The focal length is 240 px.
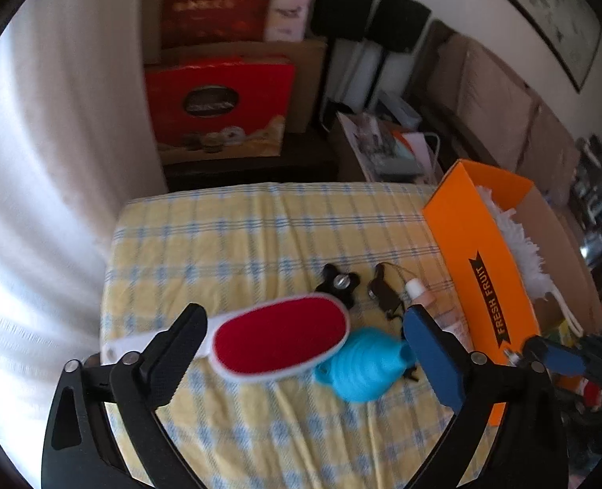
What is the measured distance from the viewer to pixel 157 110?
36.8 centimetres

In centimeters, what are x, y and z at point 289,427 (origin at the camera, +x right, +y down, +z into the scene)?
(-1.0, 13.9, 14.7)

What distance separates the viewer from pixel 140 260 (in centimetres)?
19.6

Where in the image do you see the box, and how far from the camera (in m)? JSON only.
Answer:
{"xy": [482, 275], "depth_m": 0.195}

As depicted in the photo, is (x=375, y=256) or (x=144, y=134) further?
(x=144, y=134)

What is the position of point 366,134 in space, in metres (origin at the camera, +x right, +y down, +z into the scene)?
(0.176, -0.296, 0.597)

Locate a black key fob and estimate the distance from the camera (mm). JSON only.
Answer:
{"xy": [385, 296], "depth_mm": 212}

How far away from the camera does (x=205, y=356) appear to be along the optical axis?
167 millimetres

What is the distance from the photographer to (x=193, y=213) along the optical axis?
0.764ft

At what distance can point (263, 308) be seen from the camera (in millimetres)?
172

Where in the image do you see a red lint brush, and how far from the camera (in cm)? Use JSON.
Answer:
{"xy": [279, 345], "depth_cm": 15.9}

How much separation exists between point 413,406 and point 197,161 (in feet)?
1.935

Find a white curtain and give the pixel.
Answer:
(62, 180)

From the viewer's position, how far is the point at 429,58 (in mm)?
688

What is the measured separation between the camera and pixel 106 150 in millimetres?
228

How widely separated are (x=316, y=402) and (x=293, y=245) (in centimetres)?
14.3

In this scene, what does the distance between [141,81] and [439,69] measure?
1024mm

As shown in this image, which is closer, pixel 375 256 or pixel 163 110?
pixel 375 256

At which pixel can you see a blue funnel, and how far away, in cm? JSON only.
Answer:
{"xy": [365, 373], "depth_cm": 14.8}

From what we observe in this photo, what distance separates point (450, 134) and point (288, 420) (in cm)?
84.5

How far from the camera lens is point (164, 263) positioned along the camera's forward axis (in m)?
0.201

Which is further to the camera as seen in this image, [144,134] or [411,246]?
[144,134]
